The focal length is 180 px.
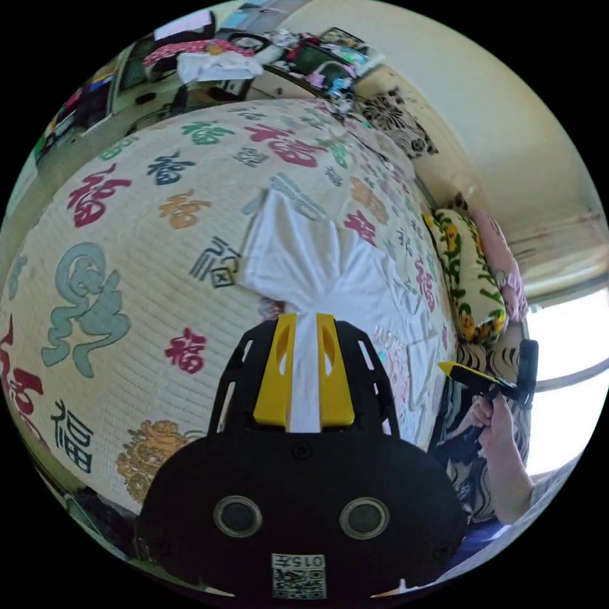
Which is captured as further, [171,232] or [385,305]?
[385,305]

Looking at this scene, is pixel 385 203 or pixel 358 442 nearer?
pixel 358 442

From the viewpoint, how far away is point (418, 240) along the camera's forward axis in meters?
0.714

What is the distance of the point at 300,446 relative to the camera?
0.048m

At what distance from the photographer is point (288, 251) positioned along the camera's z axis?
11.40 inches

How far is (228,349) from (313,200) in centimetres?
34.7

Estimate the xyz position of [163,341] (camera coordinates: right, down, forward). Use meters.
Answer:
(-0.170, 0.035, 0.167)

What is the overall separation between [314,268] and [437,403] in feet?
2.549

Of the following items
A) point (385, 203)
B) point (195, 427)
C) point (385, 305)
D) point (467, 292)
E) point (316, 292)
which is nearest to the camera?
point (195, 427)

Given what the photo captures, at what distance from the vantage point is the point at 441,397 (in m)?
0.629

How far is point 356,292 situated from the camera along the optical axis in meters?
0.365

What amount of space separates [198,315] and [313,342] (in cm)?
17.3

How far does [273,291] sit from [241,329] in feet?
0.242

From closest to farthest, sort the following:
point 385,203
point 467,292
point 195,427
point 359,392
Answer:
point 359,392 < point 195,427 < point 385,203 < point 467,292

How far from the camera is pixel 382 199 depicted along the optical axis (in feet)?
1.923

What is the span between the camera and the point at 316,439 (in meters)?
0.049

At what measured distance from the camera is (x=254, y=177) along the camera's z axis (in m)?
0.273

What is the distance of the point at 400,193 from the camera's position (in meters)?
0.774

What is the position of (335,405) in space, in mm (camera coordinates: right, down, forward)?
(11, 37, 65)

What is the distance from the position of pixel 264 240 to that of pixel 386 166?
1.070 meters

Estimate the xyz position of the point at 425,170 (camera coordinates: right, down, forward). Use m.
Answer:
(1.098, -1.302, 1.117)

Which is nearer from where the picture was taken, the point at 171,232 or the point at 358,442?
the point at 358,442

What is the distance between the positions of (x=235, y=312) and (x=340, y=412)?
0.197 meters
